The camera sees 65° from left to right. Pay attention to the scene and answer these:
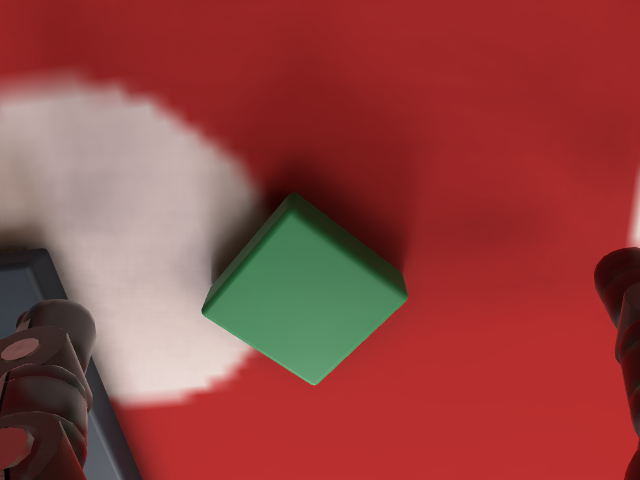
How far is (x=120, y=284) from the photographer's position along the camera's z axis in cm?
16.4

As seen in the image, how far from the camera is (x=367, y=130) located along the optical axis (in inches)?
5.52

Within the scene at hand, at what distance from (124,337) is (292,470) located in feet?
0.279

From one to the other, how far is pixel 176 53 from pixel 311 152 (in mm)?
44

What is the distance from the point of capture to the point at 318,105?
0.138 m

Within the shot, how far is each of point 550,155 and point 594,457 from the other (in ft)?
0.413

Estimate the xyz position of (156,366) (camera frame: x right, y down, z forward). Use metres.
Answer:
(-0.058, 0.045, 0.178)

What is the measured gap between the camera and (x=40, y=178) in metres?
0.148

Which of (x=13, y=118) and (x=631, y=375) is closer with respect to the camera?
(x=631, y=375)

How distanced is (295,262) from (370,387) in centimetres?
6.6

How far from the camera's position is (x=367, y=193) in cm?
14.8

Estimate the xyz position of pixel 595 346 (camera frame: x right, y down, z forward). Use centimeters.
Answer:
(9.3, 3.6, 17.1)

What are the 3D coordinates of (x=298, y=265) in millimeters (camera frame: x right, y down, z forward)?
(-6, 7, 142)

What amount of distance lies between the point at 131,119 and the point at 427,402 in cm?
13.7

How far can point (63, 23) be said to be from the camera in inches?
5.11

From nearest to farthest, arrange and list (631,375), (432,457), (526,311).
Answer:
(631,375) < (526,311) < (432,457)

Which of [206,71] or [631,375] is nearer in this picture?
[631,375]

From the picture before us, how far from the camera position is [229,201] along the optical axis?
0.150 meters

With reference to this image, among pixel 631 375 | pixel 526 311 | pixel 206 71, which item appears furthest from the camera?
pixel 526 311

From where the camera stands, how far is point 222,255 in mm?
158

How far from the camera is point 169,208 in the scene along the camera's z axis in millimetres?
152

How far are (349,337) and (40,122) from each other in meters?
0.108

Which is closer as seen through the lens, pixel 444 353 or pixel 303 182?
pixel 303 182
